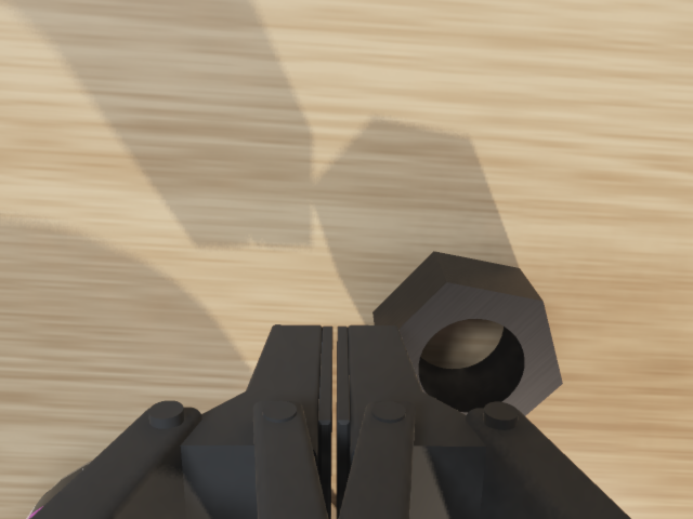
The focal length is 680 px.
distance the surface at (539,145) to the nut near (475,296): 0.033 meters
closer to camera (the surface at (605,377) vs the nut near (475,296)): The nut near (475,296)
d(the surface at (605,377), the surface at (651,248)): 0.031 meters
the surface at (162,311) observed depth: 0.143 meters
